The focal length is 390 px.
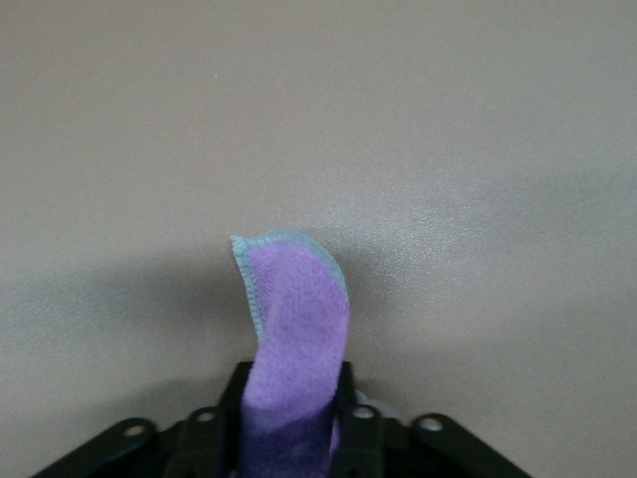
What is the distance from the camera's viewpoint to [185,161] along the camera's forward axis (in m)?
0.164

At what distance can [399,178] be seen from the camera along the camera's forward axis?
16.3cm

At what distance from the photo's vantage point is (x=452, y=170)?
16.4cm

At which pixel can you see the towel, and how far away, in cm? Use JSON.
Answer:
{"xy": [297, 339], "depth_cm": 12.7}

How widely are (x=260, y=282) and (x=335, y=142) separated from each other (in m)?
0.067

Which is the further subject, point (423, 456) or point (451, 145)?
point (451, 145)

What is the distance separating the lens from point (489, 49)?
0.169 meters

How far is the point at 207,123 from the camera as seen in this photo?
0.544 feet

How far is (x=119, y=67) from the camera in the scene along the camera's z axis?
0.168 m

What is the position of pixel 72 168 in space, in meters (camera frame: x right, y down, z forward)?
(-0.106, -0.031, 0.163)

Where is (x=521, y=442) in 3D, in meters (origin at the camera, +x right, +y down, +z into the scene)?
(0.081, 0.082, 0.154)

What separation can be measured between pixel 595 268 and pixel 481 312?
5.2 centimetres

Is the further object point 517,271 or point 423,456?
point 517,271

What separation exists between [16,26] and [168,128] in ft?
0.275

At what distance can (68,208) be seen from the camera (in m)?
0.161

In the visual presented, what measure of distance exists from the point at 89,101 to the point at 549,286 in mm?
213

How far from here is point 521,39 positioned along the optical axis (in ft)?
0.557

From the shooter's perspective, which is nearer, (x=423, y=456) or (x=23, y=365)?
(x=423, y=456)
